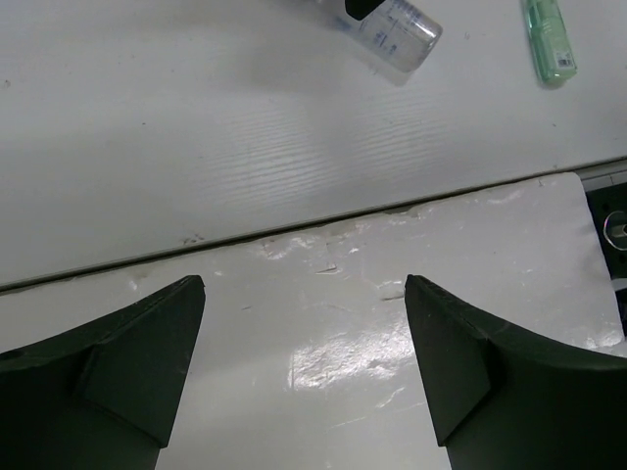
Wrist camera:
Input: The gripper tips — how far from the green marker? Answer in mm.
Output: Around 280mm
